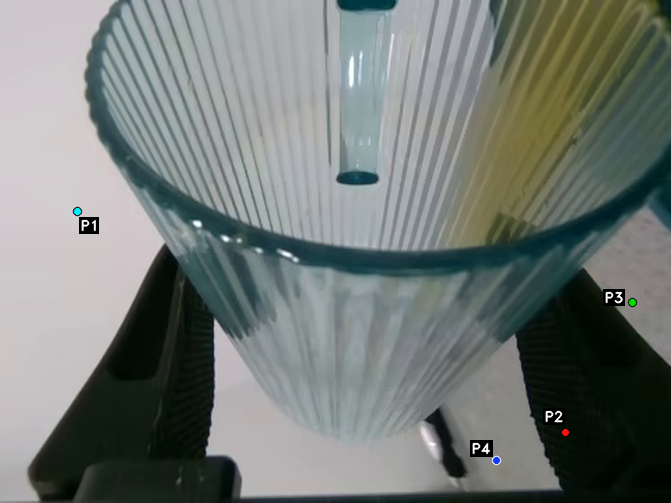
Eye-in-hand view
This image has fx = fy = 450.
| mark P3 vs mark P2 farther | Mark P3. |
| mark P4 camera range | 0.707 m. |
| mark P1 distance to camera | 0.488 m. |
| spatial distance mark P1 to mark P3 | 0.524 m. |
